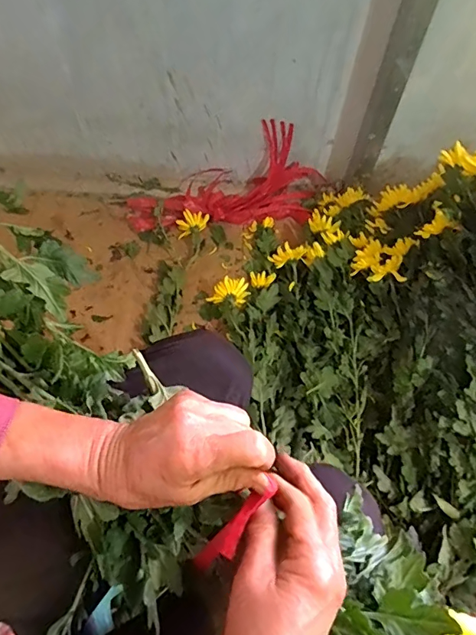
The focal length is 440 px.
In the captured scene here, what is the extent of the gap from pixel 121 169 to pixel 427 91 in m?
0.669

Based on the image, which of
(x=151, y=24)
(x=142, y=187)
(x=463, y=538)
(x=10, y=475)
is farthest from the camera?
(x=142, y=187)

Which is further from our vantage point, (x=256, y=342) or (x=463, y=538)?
(x=256, y=342)

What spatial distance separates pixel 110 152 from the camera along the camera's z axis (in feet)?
3.228

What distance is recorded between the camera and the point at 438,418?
0.656 metres

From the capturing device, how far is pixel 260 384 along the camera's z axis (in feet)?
2.450

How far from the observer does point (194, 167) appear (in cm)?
100.2

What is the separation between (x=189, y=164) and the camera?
0.995m

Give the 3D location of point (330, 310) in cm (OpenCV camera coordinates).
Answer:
(17.8, -1.4, 83.7)

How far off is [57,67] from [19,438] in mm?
828

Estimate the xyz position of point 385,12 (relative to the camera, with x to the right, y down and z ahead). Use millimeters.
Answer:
(247, -511, 731)

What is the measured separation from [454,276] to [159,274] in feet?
1.867

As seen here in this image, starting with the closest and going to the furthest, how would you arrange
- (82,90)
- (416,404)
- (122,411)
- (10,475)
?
(10,475), (122,411), (416,404), (82,90)

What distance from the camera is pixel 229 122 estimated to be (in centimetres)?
90.8

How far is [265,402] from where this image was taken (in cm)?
73.3

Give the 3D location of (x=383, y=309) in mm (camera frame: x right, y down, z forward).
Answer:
(273, -15, 822)

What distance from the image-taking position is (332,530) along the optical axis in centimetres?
30.1

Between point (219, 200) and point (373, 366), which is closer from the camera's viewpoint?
point (373, 366)

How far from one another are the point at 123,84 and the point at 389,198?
1.925 feet

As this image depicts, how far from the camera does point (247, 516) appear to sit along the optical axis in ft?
0.967

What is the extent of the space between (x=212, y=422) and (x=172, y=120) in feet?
2.621

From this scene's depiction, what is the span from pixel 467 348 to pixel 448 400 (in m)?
0.085

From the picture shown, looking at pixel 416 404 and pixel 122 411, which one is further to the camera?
pixel 416 404
